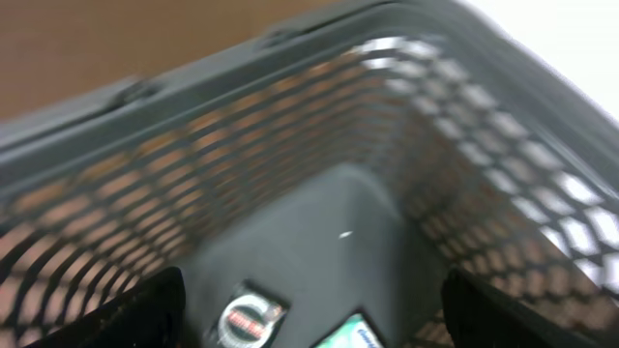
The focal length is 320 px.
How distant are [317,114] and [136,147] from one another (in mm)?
156

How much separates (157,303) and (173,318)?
0.040 ft

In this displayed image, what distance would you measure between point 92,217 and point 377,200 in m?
0.32

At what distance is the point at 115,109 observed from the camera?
0.18 m

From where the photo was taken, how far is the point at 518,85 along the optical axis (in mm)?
205

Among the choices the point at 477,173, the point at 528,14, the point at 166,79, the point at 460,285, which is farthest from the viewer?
the point at 528,14

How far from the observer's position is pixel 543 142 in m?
0.21

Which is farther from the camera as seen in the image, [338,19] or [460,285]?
[338,19]

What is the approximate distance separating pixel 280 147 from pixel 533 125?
20.4 cm

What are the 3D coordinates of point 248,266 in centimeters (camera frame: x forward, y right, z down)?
(38.3, -7.8, 11.2)

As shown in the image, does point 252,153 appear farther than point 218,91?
Yes

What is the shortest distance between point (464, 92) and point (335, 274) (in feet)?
0.84

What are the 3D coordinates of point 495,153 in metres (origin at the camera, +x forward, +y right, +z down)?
(0.248, 0.146, -0.017)

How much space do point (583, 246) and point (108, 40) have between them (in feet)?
1.81

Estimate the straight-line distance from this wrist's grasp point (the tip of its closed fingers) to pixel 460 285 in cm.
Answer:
4.3

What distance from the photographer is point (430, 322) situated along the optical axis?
14.59 inches

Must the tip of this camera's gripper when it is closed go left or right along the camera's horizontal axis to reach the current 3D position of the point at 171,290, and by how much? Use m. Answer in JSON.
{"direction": "left", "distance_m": 0.040}

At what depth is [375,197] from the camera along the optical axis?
43.4cm

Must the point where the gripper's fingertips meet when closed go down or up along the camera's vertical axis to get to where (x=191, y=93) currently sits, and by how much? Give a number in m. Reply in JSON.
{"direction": "up", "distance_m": 0.085}

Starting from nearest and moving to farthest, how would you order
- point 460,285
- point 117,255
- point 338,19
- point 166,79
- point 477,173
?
point 460,285 → point 166,79 → point 338,19 → point 477,173 → point 117,255

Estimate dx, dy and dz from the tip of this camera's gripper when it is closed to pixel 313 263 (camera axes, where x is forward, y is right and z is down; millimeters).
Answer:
(297, 3, 77)

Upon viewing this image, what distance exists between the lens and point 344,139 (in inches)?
14.85

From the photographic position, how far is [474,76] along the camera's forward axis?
0.23 m

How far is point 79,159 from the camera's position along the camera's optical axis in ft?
0.61

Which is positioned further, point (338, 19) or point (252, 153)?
point (252, 153)

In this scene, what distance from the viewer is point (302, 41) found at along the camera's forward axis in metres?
0.21

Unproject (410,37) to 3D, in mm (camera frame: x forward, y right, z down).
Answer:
(239, 75, -105)
